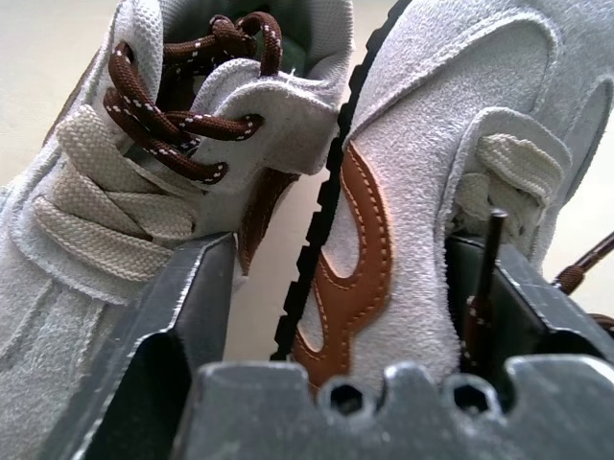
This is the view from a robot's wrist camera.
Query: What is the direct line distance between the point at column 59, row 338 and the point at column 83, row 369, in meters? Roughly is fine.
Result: 0.01 meters
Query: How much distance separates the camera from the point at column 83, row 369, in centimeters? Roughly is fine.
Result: 8 centimeters
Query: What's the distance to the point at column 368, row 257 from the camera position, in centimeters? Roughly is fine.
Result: 9 centimeters
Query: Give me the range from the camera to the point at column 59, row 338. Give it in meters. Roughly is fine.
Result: 0.09 meters
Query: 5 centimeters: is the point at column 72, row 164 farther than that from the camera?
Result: yes
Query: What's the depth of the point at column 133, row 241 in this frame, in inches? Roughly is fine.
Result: 4 inches
